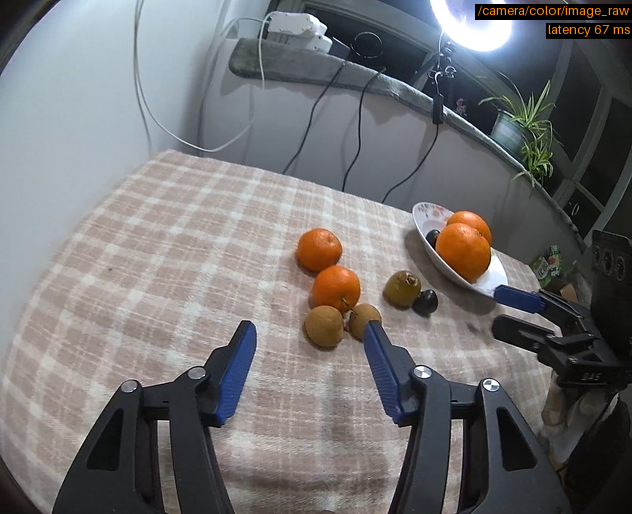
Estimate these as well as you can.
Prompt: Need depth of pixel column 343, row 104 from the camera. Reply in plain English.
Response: Roughly 39.5 centimeters from the viewpoint.

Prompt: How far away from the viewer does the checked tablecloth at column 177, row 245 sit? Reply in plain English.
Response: About 18.7 centimeters from the camera.

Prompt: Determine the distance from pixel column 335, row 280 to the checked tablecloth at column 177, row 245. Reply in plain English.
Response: ~13.6 centimeters

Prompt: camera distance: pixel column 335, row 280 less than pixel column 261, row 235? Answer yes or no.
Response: yes

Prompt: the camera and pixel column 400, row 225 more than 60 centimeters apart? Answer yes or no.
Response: no

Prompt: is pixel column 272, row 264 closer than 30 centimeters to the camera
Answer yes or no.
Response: yes

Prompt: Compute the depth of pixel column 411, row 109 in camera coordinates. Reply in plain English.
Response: Maybe 38.8 centimeters.

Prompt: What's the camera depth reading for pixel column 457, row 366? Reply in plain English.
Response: About 18.3 centimeters.

